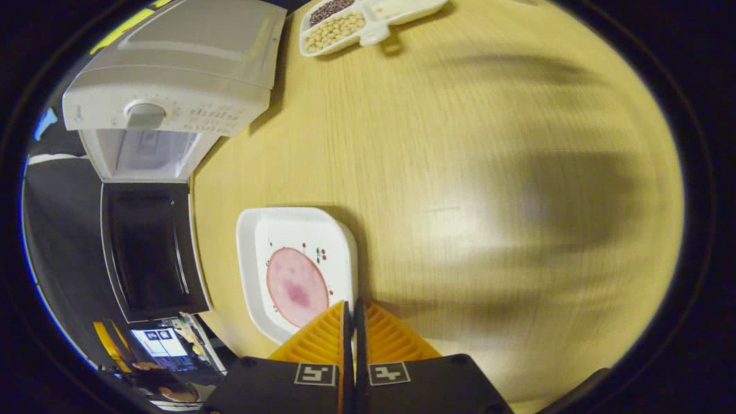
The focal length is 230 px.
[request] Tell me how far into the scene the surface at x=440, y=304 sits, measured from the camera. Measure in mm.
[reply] 125 millimetres
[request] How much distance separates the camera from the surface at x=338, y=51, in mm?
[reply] 162 millimetres
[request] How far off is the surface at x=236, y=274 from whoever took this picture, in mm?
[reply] 282 millimetres
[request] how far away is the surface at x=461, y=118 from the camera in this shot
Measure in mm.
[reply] 117 millimetres
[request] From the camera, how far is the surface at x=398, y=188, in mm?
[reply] 142 millimetres
